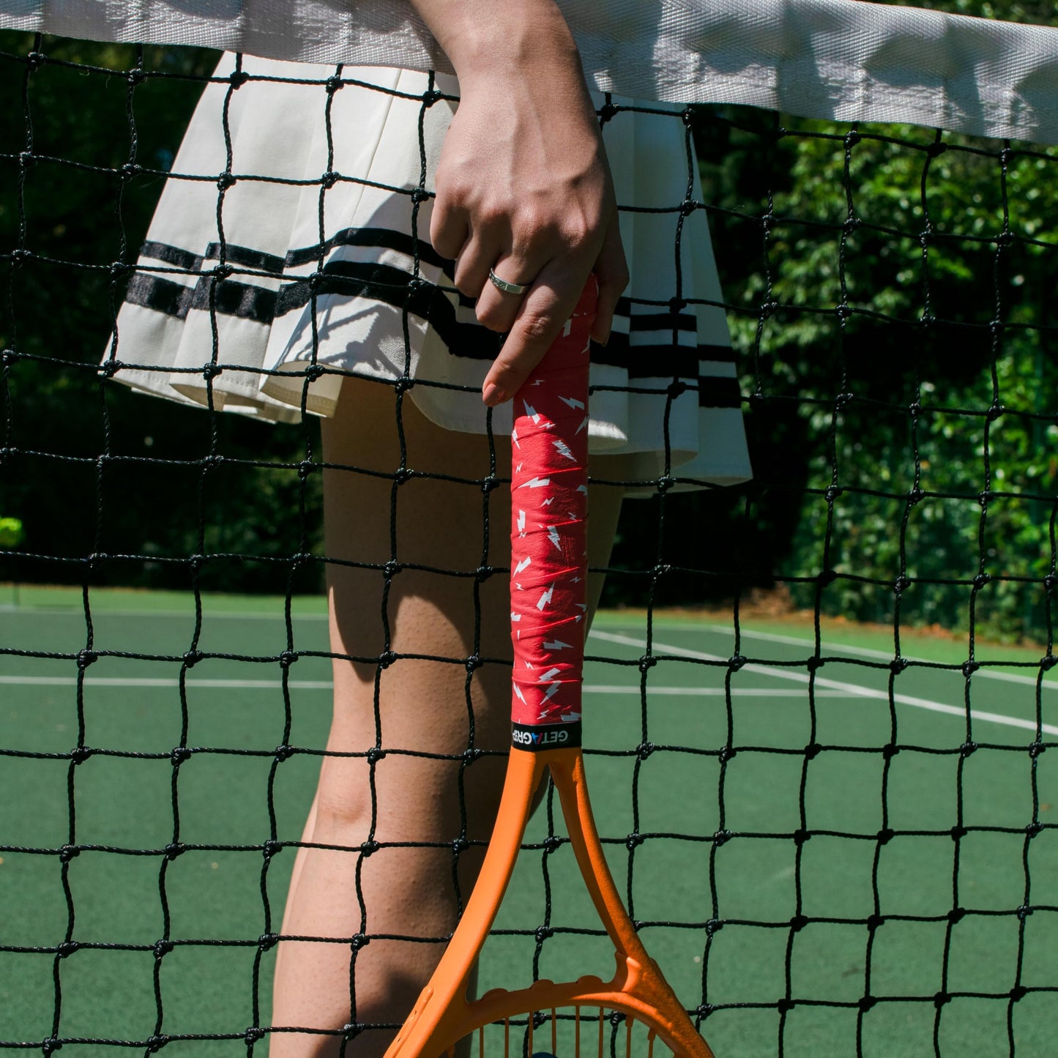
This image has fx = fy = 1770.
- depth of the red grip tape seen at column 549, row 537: 33.2 inches
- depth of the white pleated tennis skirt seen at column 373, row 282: 35.5 inches
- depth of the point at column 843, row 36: 40.3 inches
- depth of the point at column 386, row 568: 36.4 inches
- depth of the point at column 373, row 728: 38.0 inches
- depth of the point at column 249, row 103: 40.1 inches
